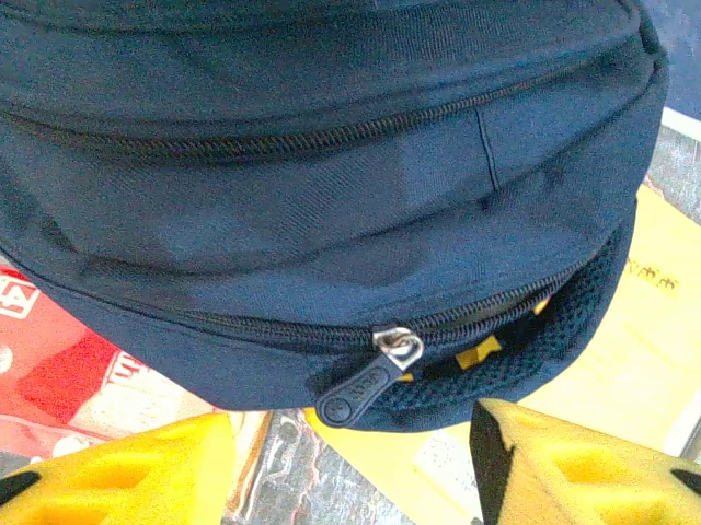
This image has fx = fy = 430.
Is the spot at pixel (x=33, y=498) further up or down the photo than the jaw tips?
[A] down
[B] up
[A]

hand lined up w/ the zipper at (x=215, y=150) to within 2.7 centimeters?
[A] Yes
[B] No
[B]

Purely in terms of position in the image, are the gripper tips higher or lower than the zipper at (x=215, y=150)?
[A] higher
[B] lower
[B]

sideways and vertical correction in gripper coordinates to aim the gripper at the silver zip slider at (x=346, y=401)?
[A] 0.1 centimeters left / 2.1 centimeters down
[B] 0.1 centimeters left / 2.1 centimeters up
[A]

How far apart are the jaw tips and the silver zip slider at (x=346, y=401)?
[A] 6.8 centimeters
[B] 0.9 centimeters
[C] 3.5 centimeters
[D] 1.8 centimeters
[C]

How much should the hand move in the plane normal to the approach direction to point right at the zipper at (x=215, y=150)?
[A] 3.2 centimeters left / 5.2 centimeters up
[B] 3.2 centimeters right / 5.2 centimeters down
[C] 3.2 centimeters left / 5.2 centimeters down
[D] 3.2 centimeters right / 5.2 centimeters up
[A]

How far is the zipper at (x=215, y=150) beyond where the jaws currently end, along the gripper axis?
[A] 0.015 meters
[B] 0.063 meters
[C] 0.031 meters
[C]

